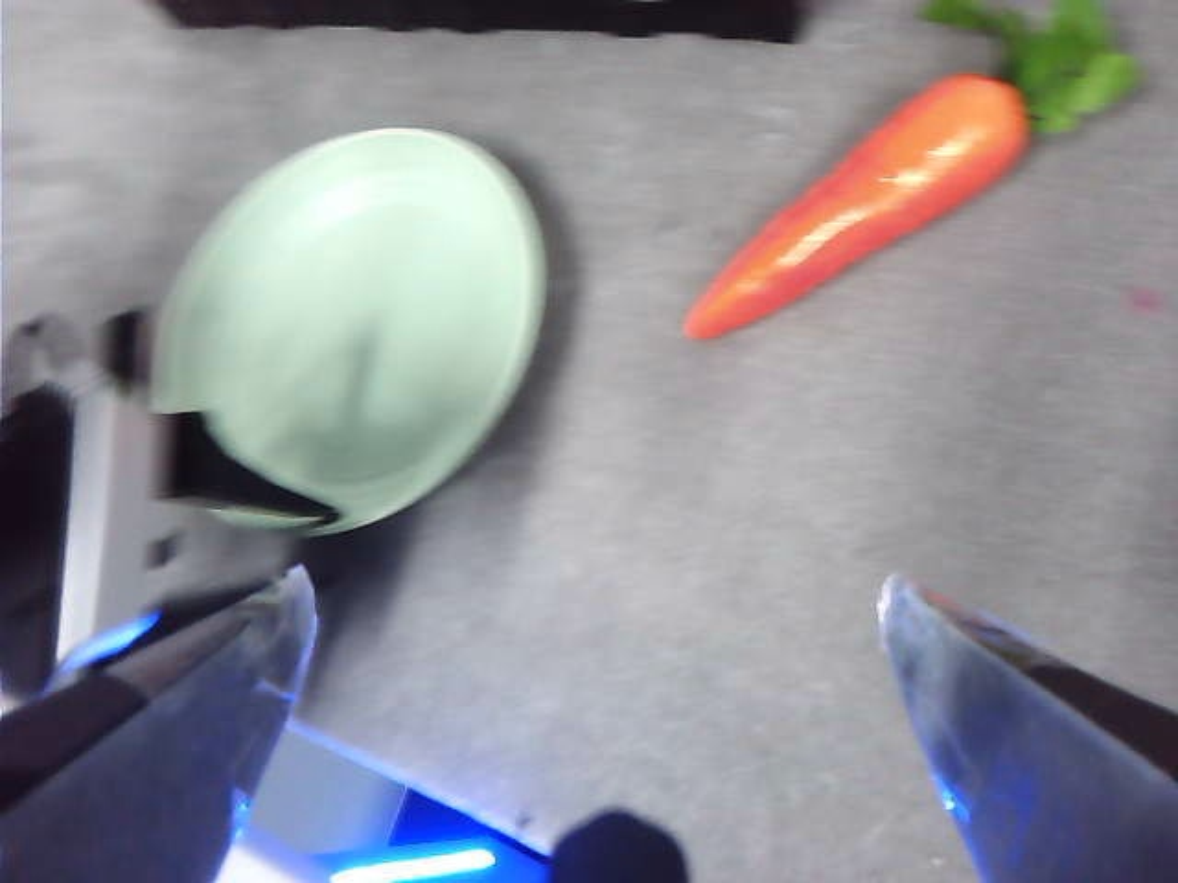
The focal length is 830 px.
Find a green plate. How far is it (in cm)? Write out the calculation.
Location: (352, 313)
Edge pixels: (318, 535), (376, 130)
Apparent size = sqrt((376 - 318)^2 + (535 - 130)^2) = 409 px
Physical size ≈ 20.0 cm
Depth = focal length * physical size / apparent size = 830 * 20.0 / 409 = 40.6 cm
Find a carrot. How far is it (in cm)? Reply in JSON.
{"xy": [866, 184], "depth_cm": 30.9}
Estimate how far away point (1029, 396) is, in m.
0.298
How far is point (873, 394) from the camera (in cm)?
31.7
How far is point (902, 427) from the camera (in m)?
0.310
